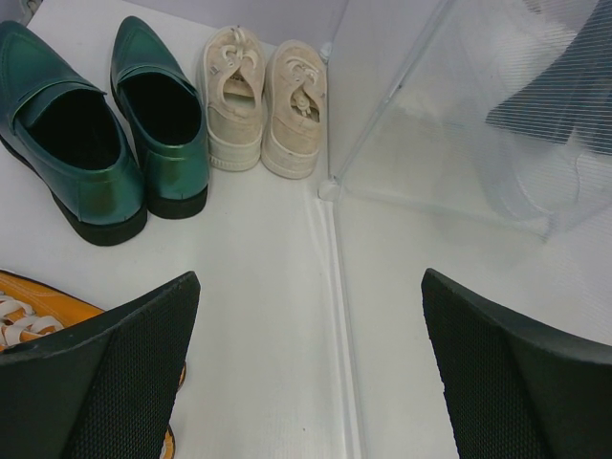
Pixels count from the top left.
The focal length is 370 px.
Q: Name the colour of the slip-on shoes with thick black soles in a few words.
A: Dark green
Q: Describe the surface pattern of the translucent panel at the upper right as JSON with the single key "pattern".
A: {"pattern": "fine parallel ridges"}
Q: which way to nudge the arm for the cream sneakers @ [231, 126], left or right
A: left
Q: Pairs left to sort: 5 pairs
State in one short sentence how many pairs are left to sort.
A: There are 5 pairs left to sort.
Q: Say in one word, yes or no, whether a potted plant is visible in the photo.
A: No
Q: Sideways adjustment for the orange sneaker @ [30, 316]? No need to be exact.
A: left by 22 centimeters
